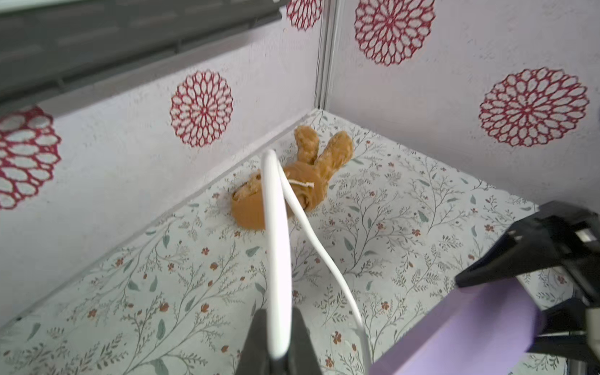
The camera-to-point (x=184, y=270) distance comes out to 47 cm.
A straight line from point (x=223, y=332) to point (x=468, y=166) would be 75 cm long.
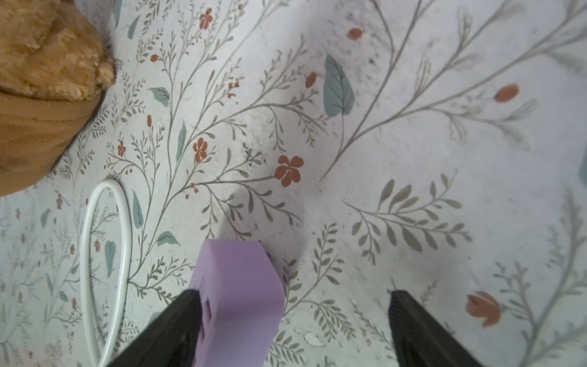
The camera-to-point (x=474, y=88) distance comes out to 10 cm.
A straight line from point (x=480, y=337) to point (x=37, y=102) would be 32 cm long.
